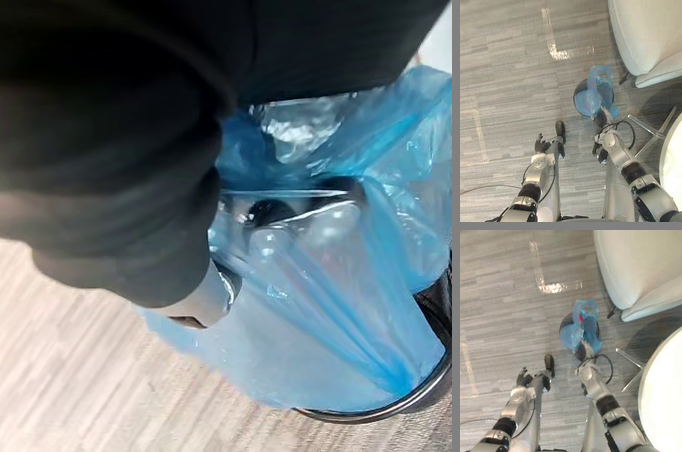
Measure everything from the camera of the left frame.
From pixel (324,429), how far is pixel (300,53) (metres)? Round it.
About 0.57 metres
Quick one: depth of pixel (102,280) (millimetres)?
About 78 millimetres
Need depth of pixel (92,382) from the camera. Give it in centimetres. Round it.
About 83 centimetres
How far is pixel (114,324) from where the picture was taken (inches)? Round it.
About 35 inches
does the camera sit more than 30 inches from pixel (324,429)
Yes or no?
No
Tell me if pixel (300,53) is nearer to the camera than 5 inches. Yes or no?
Yes
